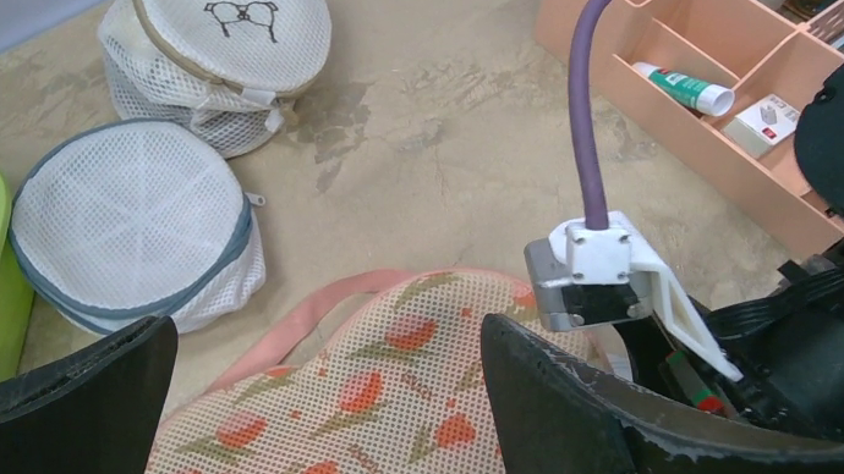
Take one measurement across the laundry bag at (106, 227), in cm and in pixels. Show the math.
True size ≈ 16.5 cm
Edge pixels: (11, 230), (255, 223)
Apparent size = √((255 - 11)² + (230 - 223)²) = 244 px
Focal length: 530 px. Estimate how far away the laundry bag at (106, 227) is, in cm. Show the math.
Distance from the camera = focal length × true size / apparent size = 530 × 16.5 / 244 = 35.8 cm
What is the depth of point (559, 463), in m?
0.093
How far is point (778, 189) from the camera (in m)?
0.351
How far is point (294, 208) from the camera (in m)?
0.422
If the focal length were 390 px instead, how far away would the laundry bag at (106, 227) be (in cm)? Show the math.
Distance from the camera = focal length × true size / apparent size = 390 × 16.5 / 244 = 26.4 cm
